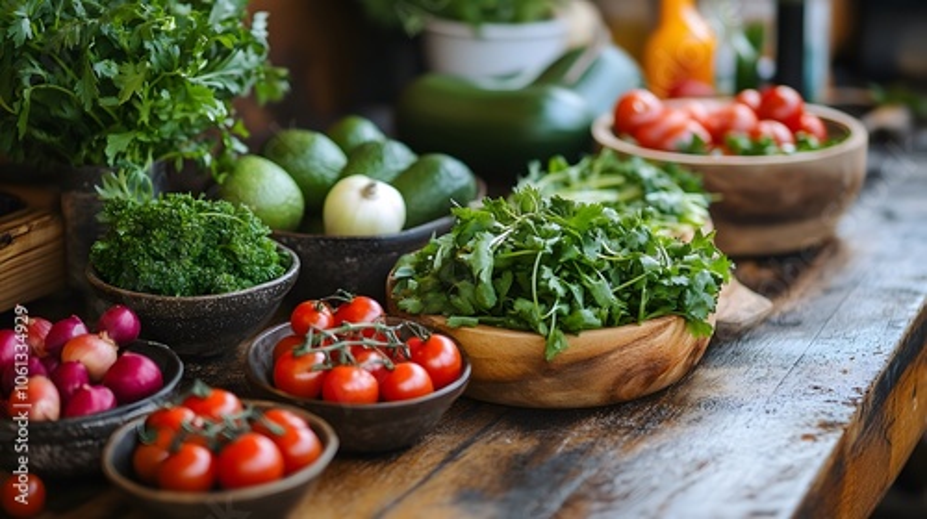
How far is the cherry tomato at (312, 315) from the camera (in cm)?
130.9
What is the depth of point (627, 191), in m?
1.65
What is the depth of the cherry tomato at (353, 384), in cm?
123.8
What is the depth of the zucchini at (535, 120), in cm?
191.4
